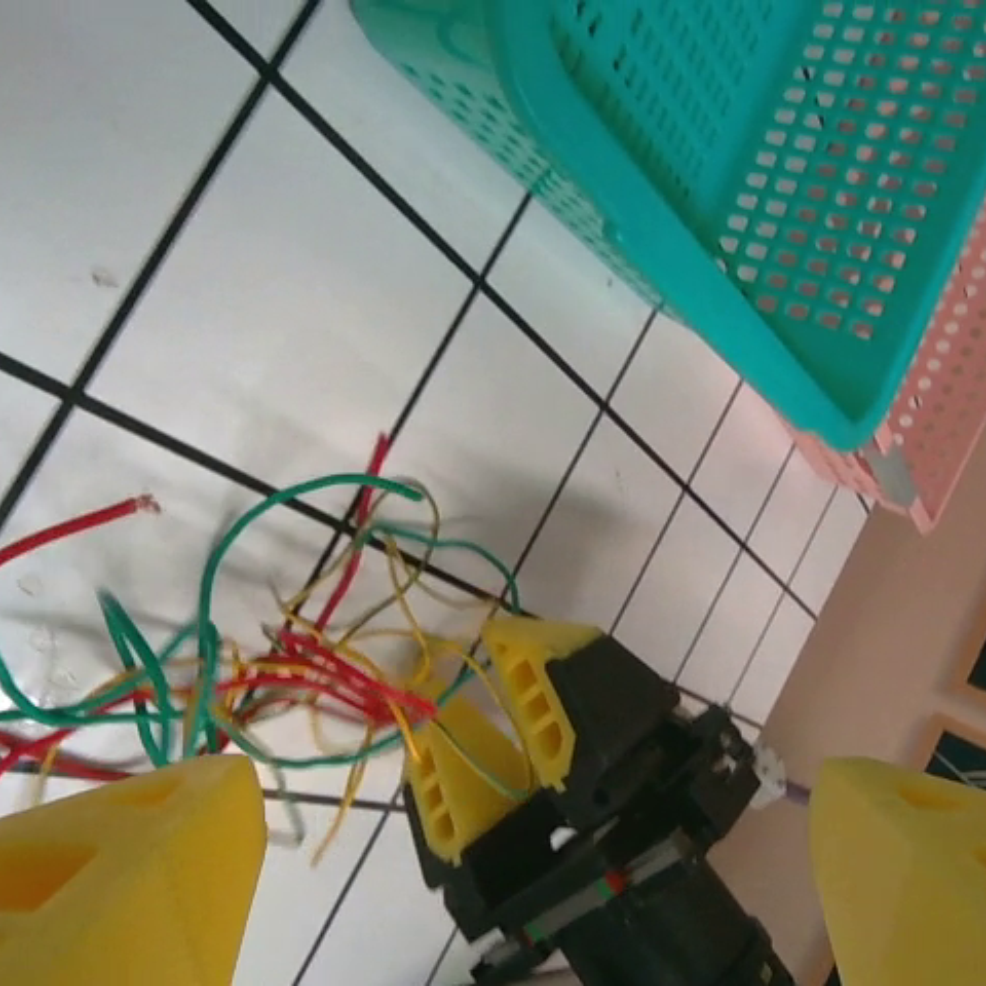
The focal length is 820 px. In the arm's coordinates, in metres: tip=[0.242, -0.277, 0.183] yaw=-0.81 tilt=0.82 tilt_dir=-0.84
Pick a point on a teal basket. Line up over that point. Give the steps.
Teal basket: pixel (777, 165)
Spot straight below the gripper: (20, 415)
Offset right in the picture ~ 0.308 m
Offset up in the picture ~ 0.038 m
Picture right, in the arm's axes = (cos(yaw), sin(yaw)) = (cos(-0.81), sin(-0.81)) = (0.689, -0.724)
Picture up, in the arm's axes = (-sin(yaw), cos(yaw)) = (0.724, 0.689)
Move = offset right * picture right + offset up * picture up = 0.308 * (0.689, -0.724) + 0.038 * (0.724, 0.689) = (0.240, -0.197) m
New position = tip + move = (0.242, -0.277) + (0.240, -0.197) = (0.482, -0.474) m
Length of the move = sqrt(0.240**2 + (-0.197)**2) = 0.310 m
Lined up before moving (within 0.02 m)? 0.310 >= 0.02, so no
